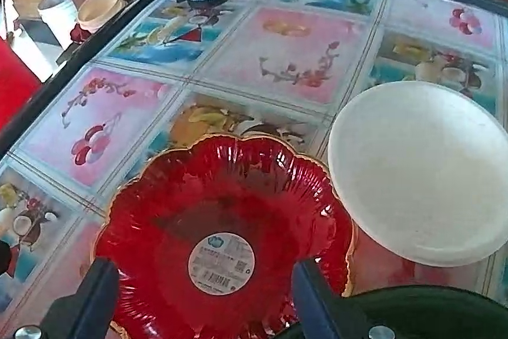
If the white bowl at (424, 170) were shoved to the right across the picture, would it head toward the middle or the edge?
Answer:
the edge
To turn away from the white bowl at (424, 170), should the wrist camera pan right or left?
Answer:
left
